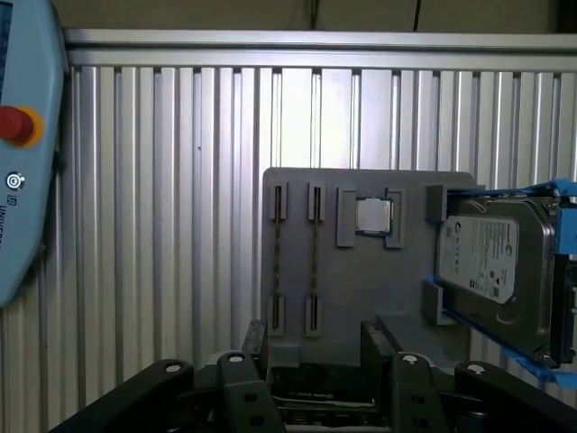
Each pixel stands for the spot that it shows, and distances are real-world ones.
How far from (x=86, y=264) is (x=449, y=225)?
355mm

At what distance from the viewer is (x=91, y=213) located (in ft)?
1.17

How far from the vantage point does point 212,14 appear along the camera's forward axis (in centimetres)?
35.5

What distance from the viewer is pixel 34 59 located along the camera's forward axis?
12.35 inches

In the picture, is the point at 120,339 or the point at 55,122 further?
the point at 120,339

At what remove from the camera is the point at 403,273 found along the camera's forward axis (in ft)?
1.15

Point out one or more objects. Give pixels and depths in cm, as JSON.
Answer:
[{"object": "hard drive", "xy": [492, 271], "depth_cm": 25.4}, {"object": "ram stick", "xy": [278, 261], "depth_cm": 34.8}]

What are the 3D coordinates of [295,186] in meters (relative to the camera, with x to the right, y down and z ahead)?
(0.006, -0.033, 0.346)

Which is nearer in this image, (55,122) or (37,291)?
(55,122)

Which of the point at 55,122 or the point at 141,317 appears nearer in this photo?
the point at 55,122

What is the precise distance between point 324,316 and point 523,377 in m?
0.22

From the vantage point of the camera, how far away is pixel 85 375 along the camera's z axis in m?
0.37

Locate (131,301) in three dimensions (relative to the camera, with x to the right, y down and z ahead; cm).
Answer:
(-16.0, 8.3, 36.0)

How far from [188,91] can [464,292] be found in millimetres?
313

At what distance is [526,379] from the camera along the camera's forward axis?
36.2 cm

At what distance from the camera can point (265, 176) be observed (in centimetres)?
34.9

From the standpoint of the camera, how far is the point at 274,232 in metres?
0.35

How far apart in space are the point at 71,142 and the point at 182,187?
0.12m
